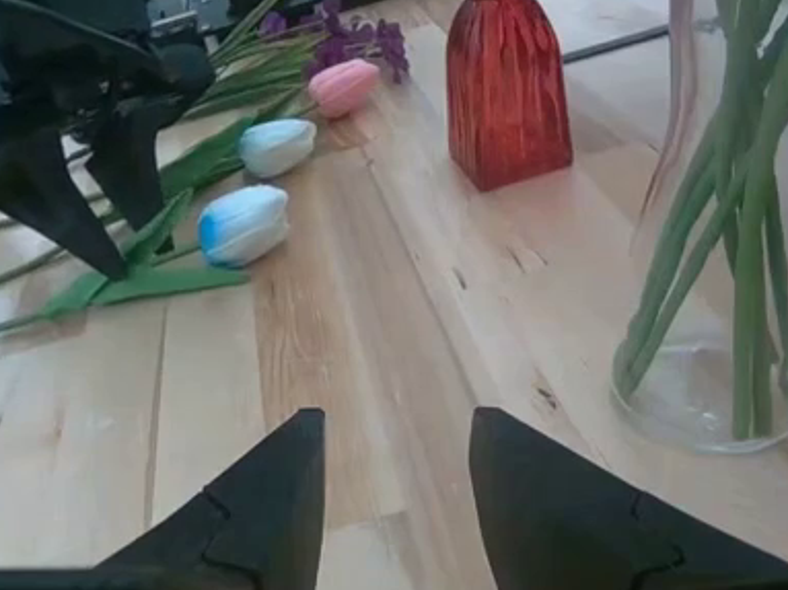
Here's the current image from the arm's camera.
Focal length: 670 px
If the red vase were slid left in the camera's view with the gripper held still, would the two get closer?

yes

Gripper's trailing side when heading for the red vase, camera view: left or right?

left

